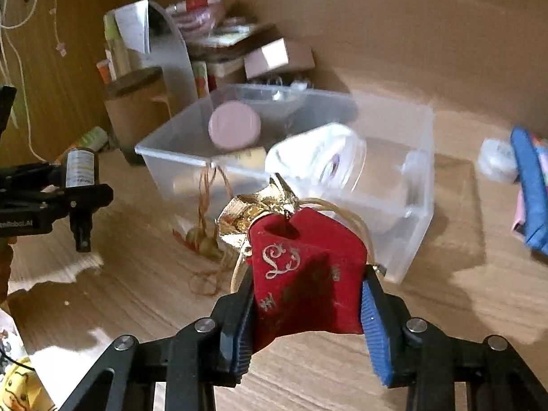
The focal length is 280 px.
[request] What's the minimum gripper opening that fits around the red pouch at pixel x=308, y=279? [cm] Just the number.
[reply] 4
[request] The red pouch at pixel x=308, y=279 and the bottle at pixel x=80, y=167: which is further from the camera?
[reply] bottle
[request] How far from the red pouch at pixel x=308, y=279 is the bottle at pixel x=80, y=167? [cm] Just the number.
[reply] 21
